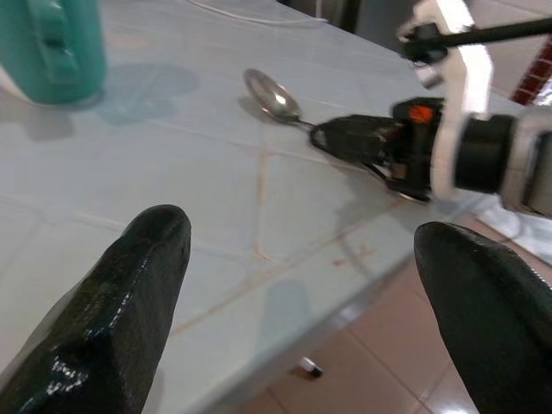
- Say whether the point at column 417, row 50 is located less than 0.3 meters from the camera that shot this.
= yes
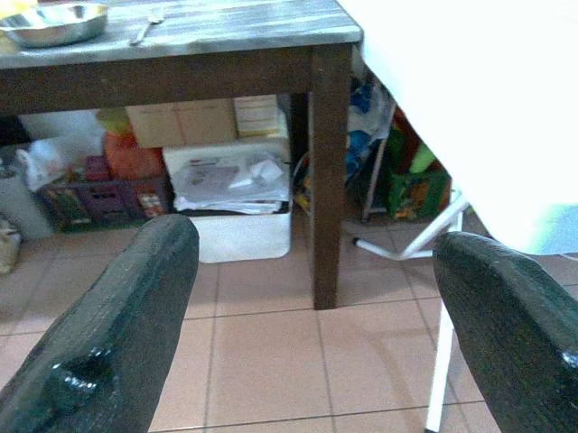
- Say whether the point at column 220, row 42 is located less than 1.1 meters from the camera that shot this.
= yes
